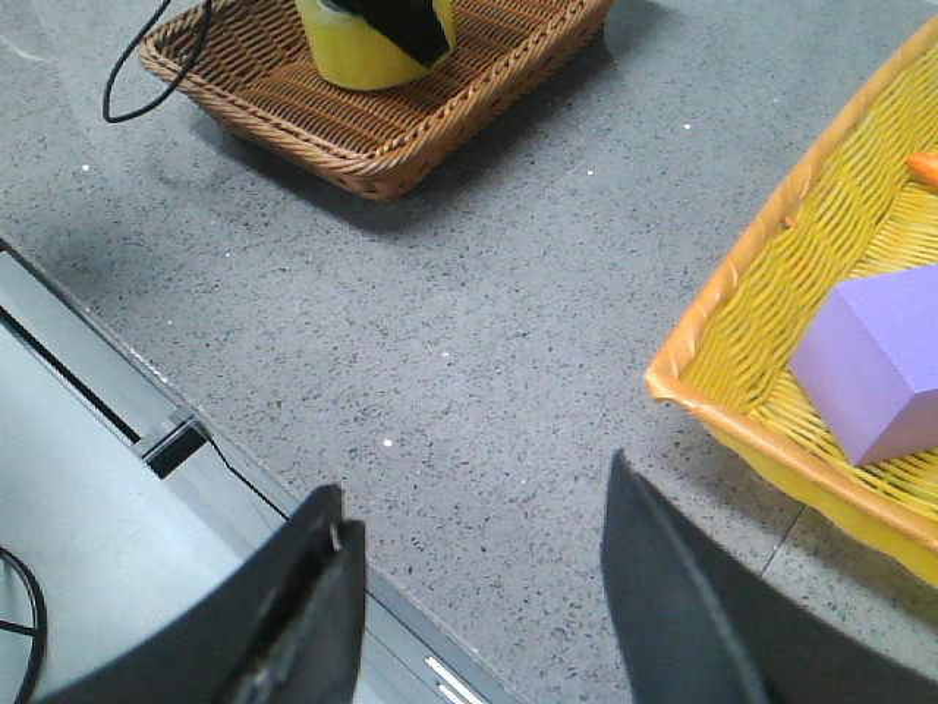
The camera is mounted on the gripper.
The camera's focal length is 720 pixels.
Q1. which way sideways does the yellow basket seen at x=847, y=216 need to go in the picture to line up with the gripper?
A1. Left.

Q2. With the gripper fixed, is moving the purple block seen at x=865, y=363 to the right what it would take to align them?
A2. No.

Q3. Is the carrot situated to the left of the gripper?
A3. No.

Q4. Would a 26 cm advance along the gripper axis leave the fingertips short of the level of the purple block seen at x=865, y=363?
A4. No.

Q5. Down or up in the picture: which way must the purple block seen at x=865, y=363 go to end up at the carrot?
A5. Up.

Q6. Compared with the purple block seen at x=865, y=363, is the yellow basket seen at x=847, y=216 down or up in the picture?
A6. Up.

